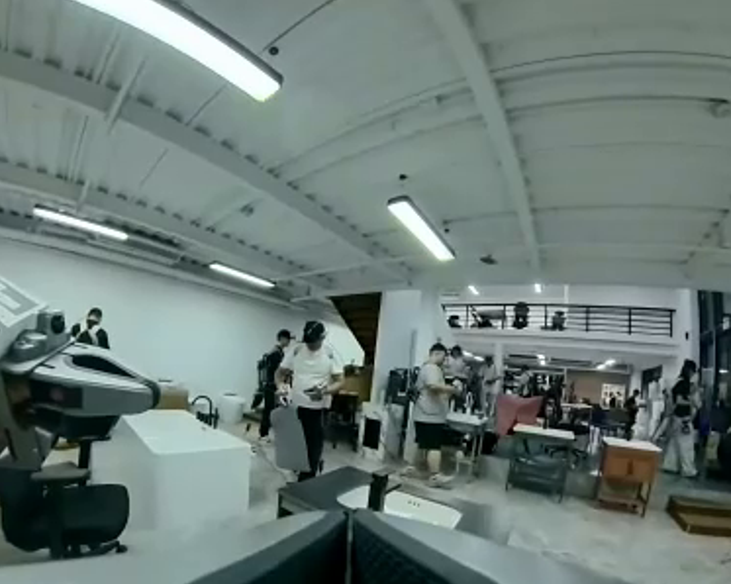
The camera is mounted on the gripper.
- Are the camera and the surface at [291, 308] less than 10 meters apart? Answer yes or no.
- Yes.
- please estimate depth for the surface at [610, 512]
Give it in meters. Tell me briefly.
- The surface at [610, 512] sits 2.07 meters from the camera.
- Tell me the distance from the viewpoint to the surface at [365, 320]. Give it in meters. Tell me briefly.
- The surface at [365, 320] sits 5.42 meters from the camera.
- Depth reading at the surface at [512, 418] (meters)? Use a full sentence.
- The distance between the camera and the surface at [512, 418] comes out to 3.44 meters.
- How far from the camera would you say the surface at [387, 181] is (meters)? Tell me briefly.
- The surface at [387, 181] sits 2.65 meters from the camera.
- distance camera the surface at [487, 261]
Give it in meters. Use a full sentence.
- The camera is separated from the surface at [487, 261] by 3.09 meters.
